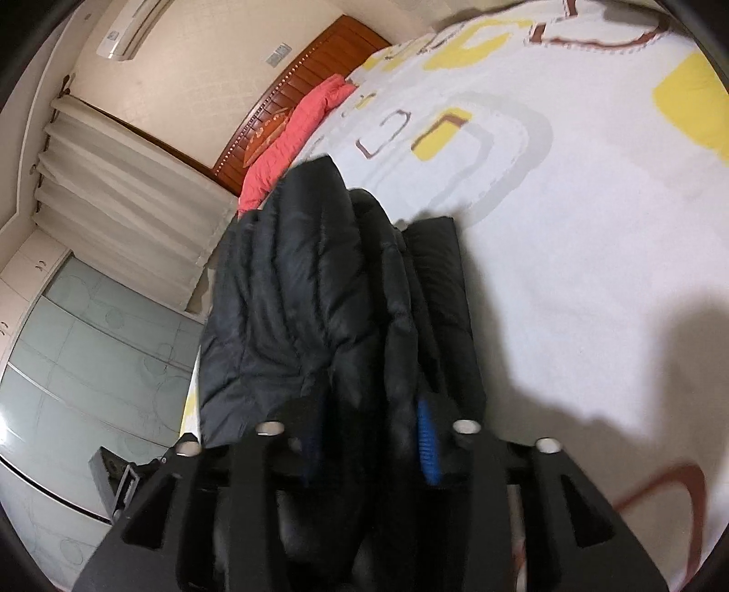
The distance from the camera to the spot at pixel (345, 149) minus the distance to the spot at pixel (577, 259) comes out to 0.390 m.
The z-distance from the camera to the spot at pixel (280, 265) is 0.146 m.
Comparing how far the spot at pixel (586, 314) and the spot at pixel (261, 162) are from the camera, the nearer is the spot at pixel (586, 314).
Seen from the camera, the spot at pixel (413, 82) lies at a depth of 0.421 m.
